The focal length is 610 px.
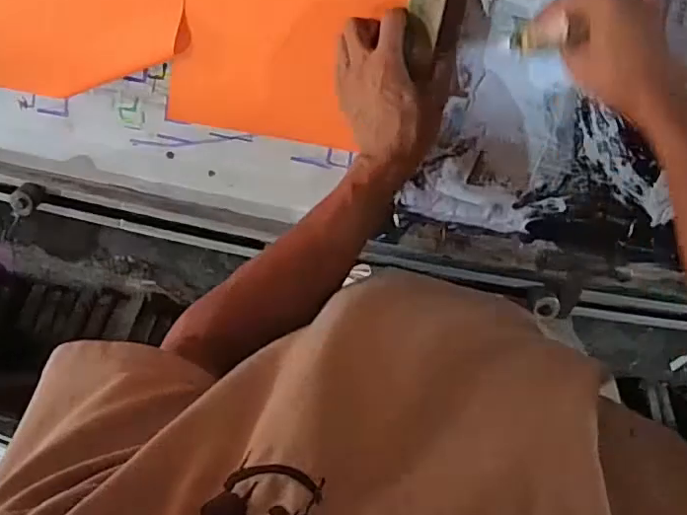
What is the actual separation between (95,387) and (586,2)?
1.435ft

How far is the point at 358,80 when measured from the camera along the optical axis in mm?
519

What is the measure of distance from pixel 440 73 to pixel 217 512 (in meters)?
0.426

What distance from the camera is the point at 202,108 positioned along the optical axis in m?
0.600

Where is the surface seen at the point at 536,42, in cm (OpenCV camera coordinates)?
(16.6, -17.5, 47.2)

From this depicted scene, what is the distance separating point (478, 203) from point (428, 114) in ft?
0.488

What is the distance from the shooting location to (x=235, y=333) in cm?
42.1

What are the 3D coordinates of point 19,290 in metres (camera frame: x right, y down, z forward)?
(-0.874, 0.113, 1.488)

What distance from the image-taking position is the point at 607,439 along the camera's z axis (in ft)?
1.102

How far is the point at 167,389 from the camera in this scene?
321mm

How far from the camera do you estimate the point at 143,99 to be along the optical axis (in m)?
0.595

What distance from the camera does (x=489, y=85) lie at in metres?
0.579

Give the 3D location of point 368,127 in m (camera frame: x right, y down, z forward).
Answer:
(0.022, -0.112, 0.519)

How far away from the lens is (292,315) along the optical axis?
1.440 feet

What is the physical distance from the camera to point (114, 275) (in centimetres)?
157.9

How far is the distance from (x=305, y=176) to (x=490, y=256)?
21.6 centimetres

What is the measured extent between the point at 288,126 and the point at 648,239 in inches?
17.13
